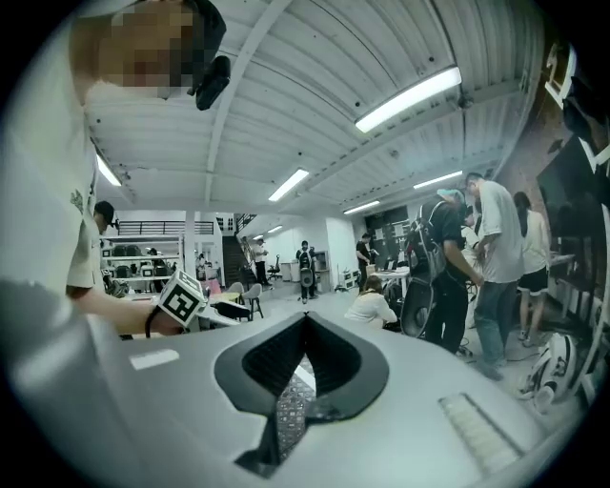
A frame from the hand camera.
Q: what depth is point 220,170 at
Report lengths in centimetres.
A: 227.2 centimetres.
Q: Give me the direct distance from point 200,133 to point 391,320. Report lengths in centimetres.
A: 347.7 centimetres.
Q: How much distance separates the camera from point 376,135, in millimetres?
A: 1864 millimetres.
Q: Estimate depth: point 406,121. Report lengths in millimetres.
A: 1454 millimetres.
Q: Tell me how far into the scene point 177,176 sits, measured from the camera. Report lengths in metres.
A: 2.059 metres.
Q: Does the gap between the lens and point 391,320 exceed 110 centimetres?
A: Yes.
